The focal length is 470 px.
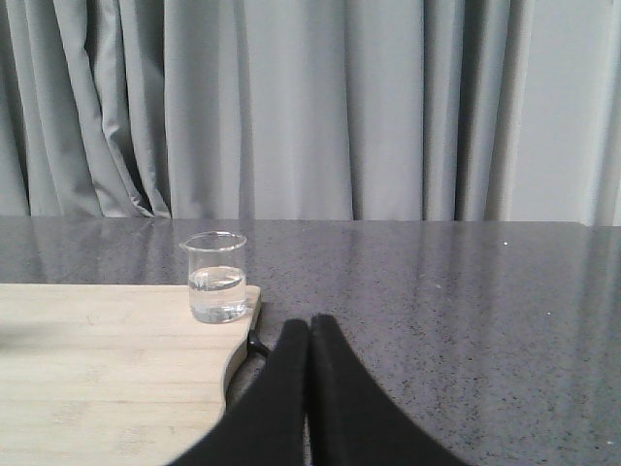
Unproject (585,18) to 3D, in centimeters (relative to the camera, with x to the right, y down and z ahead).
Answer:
(38.0, -28.5, 66.9)

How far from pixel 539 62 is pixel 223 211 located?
52.6 centimetres

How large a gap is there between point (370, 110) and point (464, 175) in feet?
0.600

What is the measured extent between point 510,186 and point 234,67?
0.465 metres

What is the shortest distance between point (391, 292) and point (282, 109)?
1.248ft

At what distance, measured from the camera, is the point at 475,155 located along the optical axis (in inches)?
28.80

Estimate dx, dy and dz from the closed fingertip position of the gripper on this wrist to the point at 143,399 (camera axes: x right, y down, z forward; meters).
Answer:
(-0.098, 0.069, 0.156)

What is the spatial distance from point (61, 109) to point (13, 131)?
0.335 ft

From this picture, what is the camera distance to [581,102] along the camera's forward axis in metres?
0.698

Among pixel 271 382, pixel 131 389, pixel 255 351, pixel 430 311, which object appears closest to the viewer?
pixel 271 382

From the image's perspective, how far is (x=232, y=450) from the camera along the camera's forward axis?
0.210 ft

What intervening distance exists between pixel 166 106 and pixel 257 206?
207 mm

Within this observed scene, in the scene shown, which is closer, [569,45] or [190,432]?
[190,432]

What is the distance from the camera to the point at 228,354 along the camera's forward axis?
1.054ft

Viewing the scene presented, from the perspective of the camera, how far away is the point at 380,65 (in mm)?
701

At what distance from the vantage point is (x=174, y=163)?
2.411ft

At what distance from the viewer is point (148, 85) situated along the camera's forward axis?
707mm

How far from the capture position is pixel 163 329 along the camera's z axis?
1.176ft

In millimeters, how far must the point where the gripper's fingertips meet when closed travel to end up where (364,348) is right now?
261

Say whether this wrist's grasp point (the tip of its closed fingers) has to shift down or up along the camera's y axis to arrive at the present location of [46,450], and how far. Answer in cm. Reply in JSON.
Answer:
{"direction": "down", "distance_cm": 7.9}

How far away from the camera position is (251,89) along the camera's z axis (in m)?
0.738

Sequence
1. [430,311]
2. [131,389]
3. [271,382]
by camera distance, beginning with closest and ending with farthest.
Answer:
1. [271,382]
2. [131,389]
3. [430,311]

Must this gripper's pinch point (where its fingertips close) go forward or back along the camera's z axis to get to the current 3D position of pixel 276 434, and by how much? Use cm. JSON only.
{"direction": "back", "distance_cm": 4.9}

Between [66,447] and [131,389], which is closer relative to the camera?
[66,447]

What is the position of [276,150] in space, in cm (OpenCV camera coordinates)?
(-6.0, -11.5, 75.6)

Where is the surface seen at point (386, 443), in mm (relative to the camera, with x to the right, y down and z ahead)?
(10, 31, 66)

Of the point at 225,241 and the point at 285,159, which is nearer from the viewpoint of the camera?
the point at 225,241
